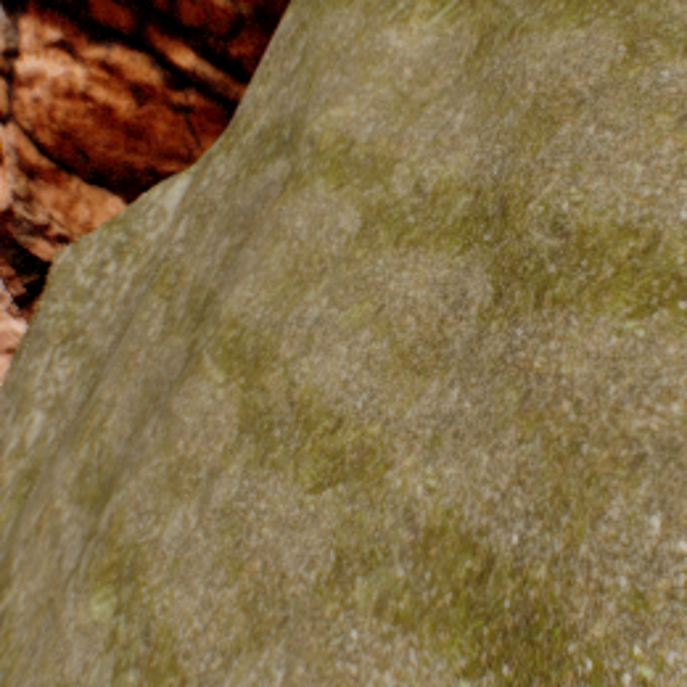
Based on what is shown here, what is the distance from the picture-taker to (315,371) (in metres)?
10.7

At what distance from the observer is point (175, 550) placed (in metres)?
11.2

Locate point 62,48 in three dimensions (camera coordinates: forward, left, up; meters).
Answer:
(25.17, 7.75, 8.50)

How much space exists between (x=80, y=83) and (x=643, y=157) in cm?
2152

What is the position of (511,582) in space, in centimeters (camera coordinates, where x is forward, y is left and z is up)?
(678, -137, -187)

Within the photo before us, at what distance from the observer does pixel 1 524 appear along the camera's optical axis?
962 inches

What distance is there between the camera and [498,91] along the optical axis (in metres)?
10.4

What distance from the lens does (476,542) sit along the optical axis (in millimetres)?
7310

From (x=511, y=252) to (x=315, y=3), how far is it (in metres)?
9.69

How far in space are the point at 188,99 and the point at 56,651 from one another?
1603 centimetres

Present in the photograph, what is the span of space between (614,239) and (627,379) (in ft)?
5.10

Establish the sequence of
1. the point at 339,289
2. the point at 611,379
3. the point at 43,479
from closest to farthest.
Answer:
the point at 611,379, the point at 339,289, the point at 43,479

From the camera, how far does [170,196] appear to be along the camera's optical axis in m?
26.8

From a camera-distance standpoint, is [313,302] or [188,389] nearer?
[313,302]

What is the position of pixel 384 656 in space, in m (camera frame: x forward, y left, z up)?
(7.67, -0.43, -2.66)

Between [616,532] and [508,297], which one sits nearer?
[616,532]

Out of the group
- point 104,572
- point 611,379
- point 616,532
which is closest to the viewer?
point 616,532

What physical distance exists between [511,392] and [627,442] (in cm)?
159

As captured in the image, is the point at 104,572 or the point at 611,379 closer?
the point at 611,379

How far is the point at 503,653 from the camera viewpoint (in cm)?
661

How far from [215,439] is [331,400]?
7.48 ft

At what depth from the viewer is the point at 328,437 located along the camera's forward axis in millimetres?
9834

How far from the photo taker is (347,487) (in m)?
9.16
